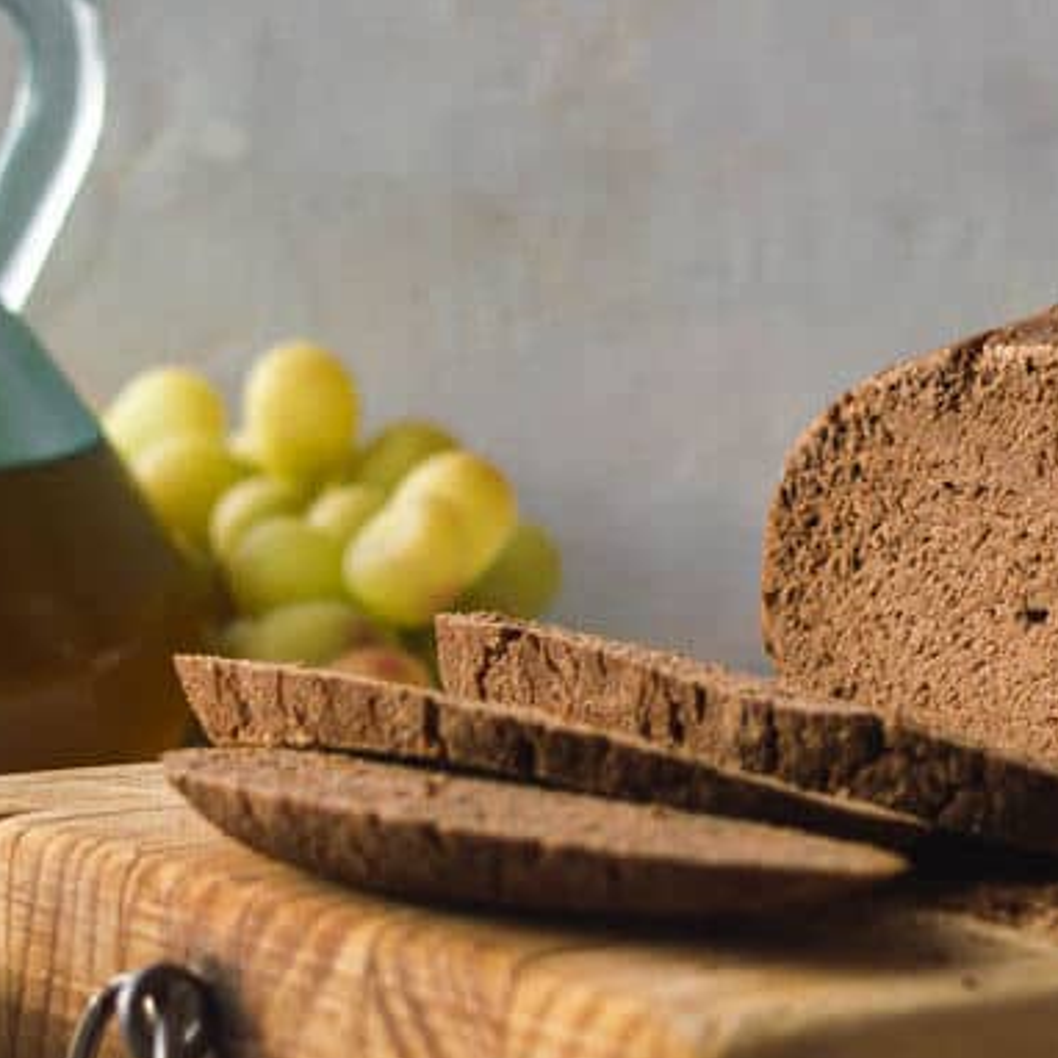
Euclidean distance the metal ring located at (x=153, y=1045) to the bunch of green grapes located at (x=328, y=513): 29.8 cm.
sensor-to-stack of bread slice located at (x=613, y=782) distance: 65.3 cm.
range the wooden cutting board located at (x=884, y=1031) to the stack of bread slice located at (x=613, y=782): 7.5 cm.
true distance the spot at (x=336, y=256) to the spot at (x=516, y=12): 7.0 cm.
the bunch of green grapes located at (x=328, y=513) vs the metal ring located at (x=153, y=1045) depth delta: 28.7 cm.
